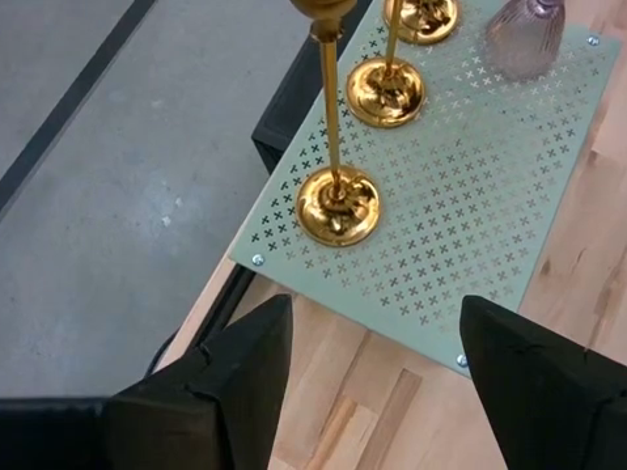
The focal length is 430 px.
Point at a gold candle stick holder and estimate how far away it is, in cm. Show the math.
Position in the image: (386, 90)
Opposite edges: (347, 91), (412, 67)
Span in pixels = sqrt((412 - 347)**2 + (91 - 67)**2) = 69 px
True span ~ 5.8 cm
Depth = focal length * true span / span in pixels = 430 * 5.8 / 69 = 36.1 cm
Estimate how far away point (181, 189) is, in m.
1.38
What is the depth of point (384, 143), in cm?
35.3
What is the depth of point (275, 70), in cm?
146.6
